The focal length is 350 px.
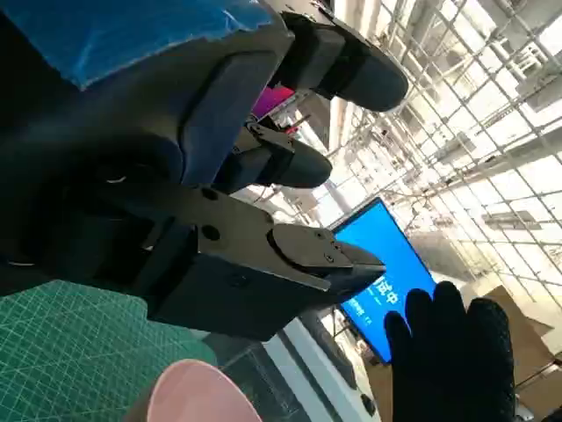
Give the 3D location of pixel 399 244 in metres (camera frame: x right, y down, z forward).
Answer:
(0.405, 0.106, 1.158)

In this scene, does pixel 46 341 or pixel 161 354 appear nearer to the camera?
pixel 46 341

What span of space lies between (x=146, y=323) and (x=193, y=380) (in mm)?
157

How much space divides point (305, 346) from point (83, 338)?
2.525 feet

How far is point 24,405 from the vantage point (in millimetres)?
259

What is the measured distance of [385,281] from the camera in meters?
1.16

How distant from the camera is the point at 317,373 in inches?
39.72

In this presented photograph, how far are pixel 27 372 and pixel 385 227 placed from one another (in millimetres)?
1042

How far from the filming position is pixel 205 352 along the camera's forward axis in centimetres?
53.4

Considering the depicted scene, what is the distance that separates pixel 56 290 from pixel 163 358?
0.518ft

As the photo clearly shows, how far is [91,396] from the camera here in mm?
314

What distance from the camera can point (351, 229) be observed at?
1139 millimetres

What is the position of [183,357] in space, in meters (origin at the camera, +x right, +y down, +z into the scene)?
(-0.134, 0.200, 0.475)

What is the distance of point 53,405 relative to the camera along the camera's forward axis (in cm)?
27.7

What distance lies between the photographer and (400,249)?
1159mm

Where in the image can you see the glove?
[453,355]
